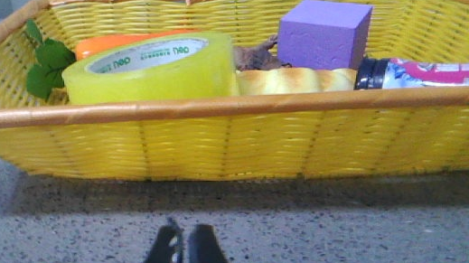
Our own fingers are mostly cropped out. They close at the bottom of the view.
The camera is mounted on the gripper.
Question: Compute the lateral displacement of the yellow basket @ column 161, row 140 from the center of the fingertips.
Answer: Probably 0.011 meters to the left.

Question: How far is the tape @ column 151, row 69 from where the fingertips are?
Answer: Around 0.149 meters to the tape @ column 151, row 69.

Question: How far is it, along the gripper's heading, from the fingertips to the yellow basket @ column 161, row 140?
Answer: It's 0.117 meters.

